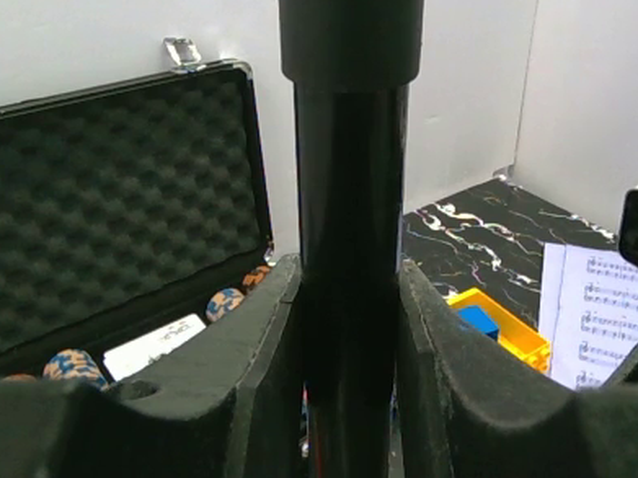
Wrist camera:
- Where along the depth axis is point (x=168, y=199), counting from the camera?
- approx. 59.2 cm
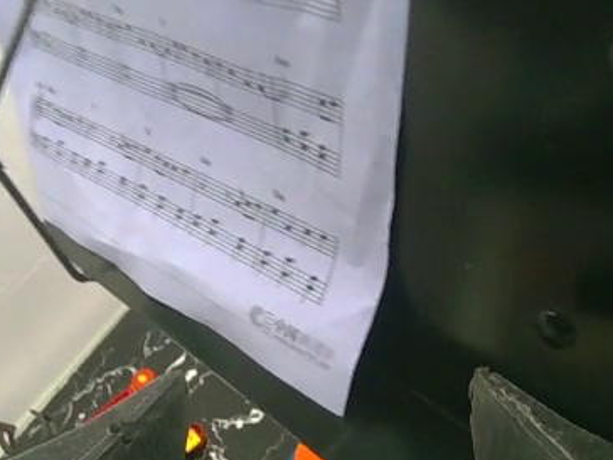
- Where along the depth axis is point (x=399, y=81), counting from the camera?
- approx. 15.7 cm
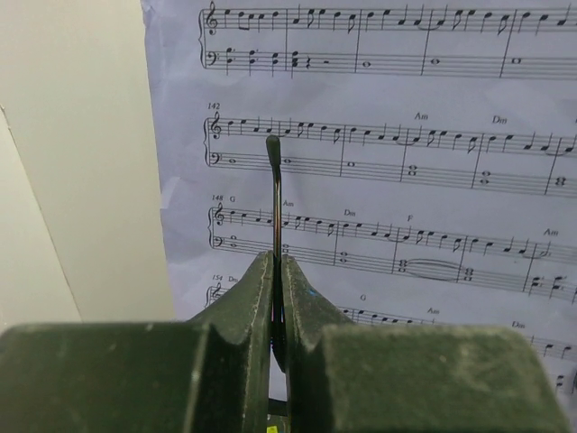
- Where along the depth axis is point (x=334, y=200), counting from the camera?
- approx. 17.8 cm
